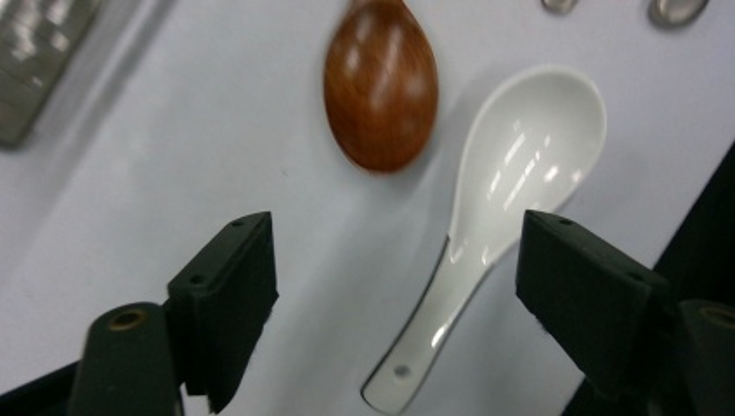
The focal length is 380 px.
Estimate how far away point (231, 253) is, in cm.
7.5
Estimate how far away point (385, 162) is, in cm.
12.7
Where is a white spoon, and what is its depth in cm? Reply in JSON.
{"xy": [536, 134], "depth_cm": 13.9}
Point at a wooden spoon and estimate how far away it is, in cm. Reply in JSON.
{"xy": [382, 84], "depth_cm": 12.7}
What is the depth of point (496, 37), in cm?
14.4
